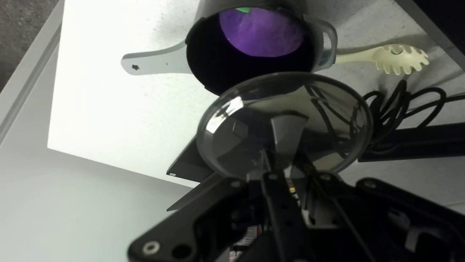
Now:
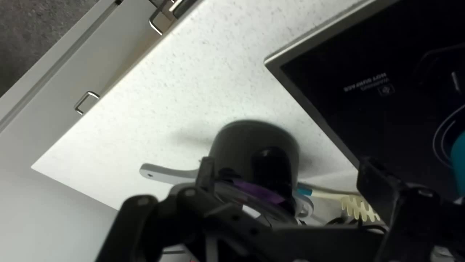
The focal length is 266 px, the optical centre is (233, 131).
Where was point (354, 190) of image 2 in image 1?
[388, 37]
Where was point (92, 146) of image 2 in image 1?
[85, 89]
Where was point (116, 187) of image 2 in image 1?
[133, 143]
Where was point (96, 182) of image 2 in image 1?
[112, 143]
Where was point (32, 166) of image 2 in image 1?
[48, 145]
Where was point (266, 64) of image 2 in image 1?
out of view
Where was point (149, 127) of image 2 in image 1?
[127, 29]
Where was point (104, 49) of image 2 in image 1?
hidden
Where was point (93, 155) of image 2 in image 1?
[92, 104]
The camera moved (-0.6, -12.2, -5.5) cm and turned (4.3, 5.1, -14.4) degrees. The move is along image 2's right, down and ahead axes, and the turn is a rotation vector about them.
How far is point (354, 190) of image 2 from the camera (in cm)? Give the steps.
Same point in image 1: (388, 37)
Lens distortion: small
Without the rotation = (388, 37) rotated by (-4.3, -5.1, 14.4) degrees = (370, 98)
Shift in y = 98 - 190 = -92 px
Pixels from centre = 98 - 131 = -33 px
Depth = (focal length · move down - pixels from centre · move ahead) / shift = (266 · (-12.2) - (-33) · (-5.5)) / (-92) = (-3245.2 - 181.5) / (-92) = -3426.7 / (-92) = 37.2 cm
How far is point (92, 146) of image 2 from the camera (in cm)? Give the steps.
Same point in image 1: (85, 89)
Lens distortion: small
Without the rotation = (85, 89) rotated by (-4.3, -5.1, 14.4) degrees = (69, 68)
Shift in y = 68 - 146 = -78 px
Pixels from centre = 68 - 131 = -63 px
Depth = (focal length · move down - pixels from centre · move ahead) / shift = (266 · (-12.2) - (-63) · (-5.5)) / (-78) = (-3245.2 - 346.5) / (-78) = -3591.7 / (-78) = 46.0 cm
